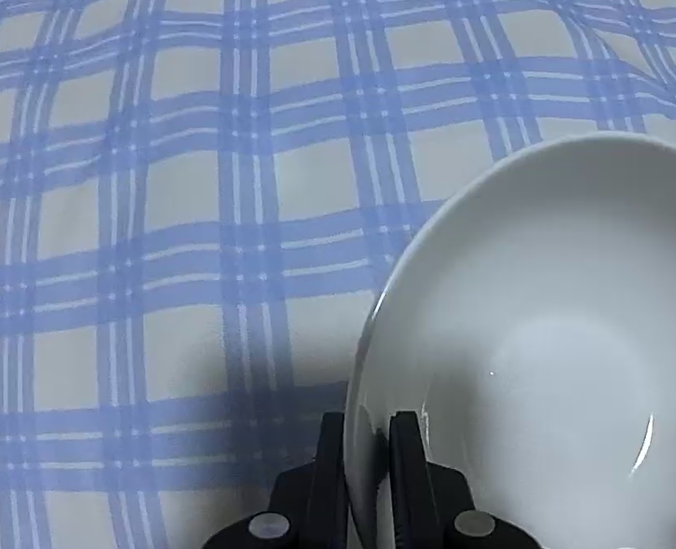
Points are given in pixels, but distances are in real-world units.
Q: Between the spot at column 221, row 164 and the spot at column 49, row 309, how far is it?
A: Looks like 8.4 cm.
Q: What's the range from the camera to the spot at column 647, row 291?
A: The camera is 13.7 cm from the spot at column 647, row 291.
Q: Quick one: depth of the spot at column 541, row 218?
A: Depth: 13.1 cm.
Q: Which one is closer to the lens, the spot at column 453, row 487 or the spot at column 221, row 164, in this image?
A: The spot at column 453, row 487 sits closer.
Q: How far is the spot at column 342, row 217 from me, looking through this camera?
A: About 17.0 cm.
